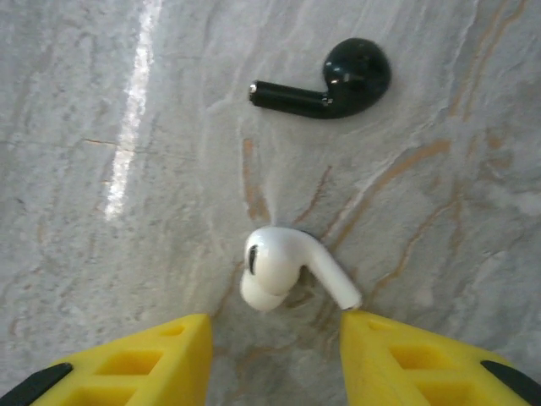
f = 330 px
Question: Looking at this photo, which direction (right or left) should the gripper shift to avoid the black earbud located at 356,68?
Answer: Left

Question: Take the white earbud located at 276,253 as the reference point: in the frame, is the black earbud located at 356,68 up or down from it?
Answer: Up

